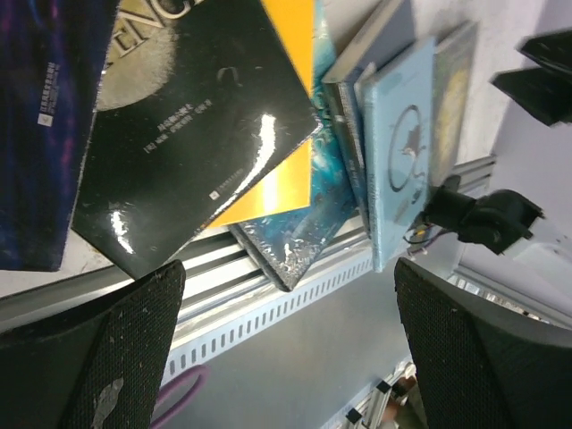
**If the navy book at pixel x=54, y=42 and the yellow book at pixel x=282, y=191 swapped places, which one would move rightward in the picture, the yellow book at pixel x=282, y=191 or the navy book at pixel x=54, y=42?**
the navy book

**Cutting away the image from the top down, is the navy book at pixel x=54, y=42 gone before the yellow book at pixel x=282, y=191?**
yes

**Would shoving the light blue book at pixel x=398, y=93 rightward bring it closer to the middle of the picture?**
no

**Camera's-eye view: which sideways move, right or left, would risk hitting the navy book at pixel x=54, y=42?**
left

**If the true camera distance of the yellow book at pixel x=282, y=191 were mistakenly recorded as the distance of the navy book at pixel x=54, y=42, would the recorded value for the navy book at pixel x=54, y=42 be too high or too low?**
too high

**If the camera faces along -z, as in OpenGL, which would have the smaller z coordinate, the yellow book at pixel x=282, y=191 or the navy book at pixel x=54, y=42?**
the yellow book

